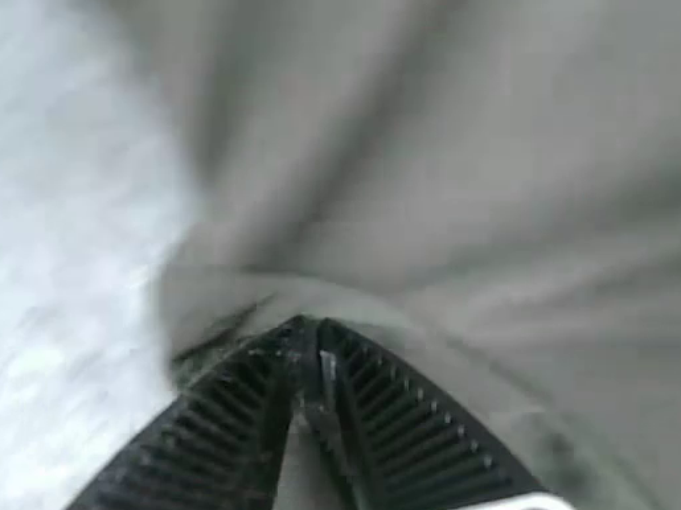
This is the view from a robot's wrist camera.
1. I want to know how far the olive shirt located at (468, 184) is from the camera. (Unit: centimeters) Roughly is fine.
13 centimeters
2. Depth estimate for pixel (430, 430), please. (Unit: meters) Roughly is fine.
0.10 meters
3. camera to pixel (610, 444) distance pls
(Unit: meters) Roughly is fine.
0.14 meters
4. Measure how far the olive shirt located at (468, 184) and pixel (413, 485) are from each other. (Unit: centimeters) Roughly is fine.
6 centimeters
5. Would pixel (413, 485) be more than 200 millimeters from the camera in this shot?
no
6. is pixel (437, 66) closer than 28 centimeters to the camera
yes
